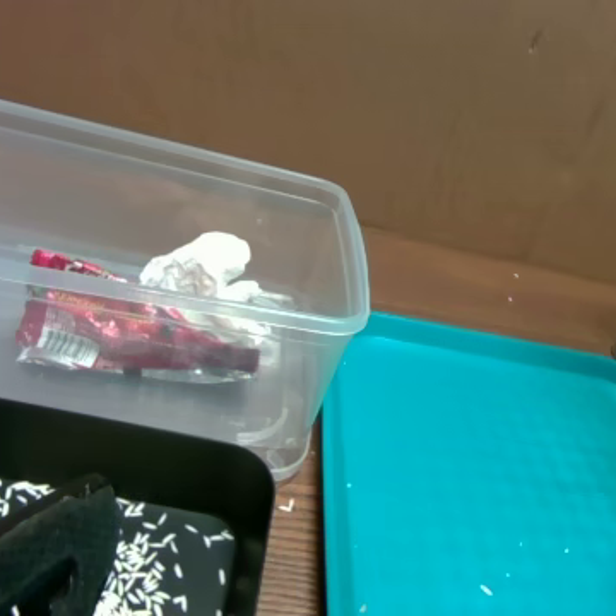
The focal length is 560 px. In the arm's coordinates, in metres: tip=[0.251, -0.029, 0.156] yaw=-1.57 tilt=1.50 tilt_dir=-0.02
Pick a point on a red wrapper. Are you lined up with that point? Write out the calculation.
Red wrapper: at (86, 332)
Spot straight below the gripper: below the image
Offset right in the image ≈ -0.105 m
Offset up in the image ≈ 0.130 m
Image right, in the arm's axes = (cos(yaw), sin(yaw)) = (cos(-1.57), sin(-1.57)) = (0.001, -1.000)
Image up, in the arm's axes = (-sin(yaw), cos(yaw)) = (1.000, 0.001)
Move = offset right * image right + offset up * image up = -0.105 * (0.001, -1.000) + 0.130 * (1.000, 0.001) = (0.130, 0.105) m
Goal = tip + move = (0.251, -0.029) + (0.130, 0.105) = (0.381, 0.076) m
Length of the move = sqrt(0.130^2 + 0.105^2) = 0.167 m
Lined up (within 0.02 m)? 0.167 >= 0.02, so no
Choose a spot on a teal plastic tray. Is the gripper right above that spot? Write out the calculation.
Teal plastic tray: at (497, 476)
Spot straight below the gripper: below the image
Offset right in the image ≈ 0.126 m
Offset up in the image ≈ 0.185 m
Image right, in the arm's axes = (cos(yaw), sin(yaw)) = (cos(-1.57), sin(-1.57)) = (0.001, -1.000)
Image up, in the arm's axes = (-sin(yaw), cos(yaw)) = (1.000, 0.001)
Move = offset right * image right + offset up * image up = 0.126 * (0.001, -1.000) + 0.185 * (1.000, 0.001) = (0.185, -0.126) m
Goal = tip + move = (0.251, -0.029) + (0.185, -0.126) = (0.436, -0.155) m
Length of the move = sqrt(0.185^2 + (-0.126)^2) = 0.224 m
Lined up (within 0.02 m)? 0.224 >= 0.02, so no
